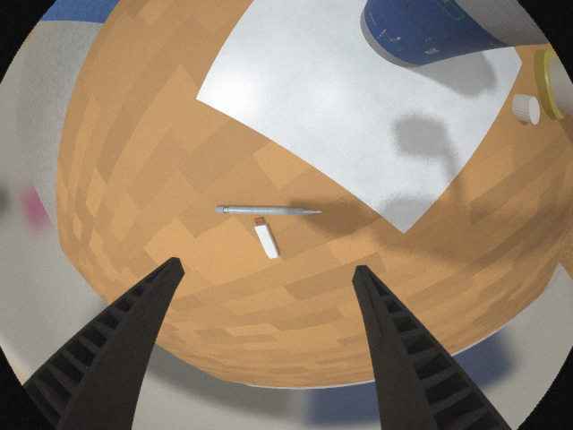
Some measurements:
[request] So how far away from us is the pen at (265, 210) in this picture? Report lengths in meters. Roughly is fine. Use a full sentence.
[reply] Looking through the camera, the pen at (265, 210) is about 0.17 meters away.
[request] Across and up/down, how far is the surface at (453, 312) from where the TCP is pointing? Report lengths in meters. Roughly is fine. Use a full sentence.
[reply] Depth aside, aligning with the surface at (453, 312) needs a move of 0.31 meters to the right and 0.20 meters down.
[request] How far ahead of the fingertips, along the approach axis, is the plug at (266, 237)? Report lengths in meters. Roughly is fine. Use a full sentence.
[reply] Projected onto the approach axis, the distance from the fingertips to the plug at (266, 237) comes to 0.09 meters.
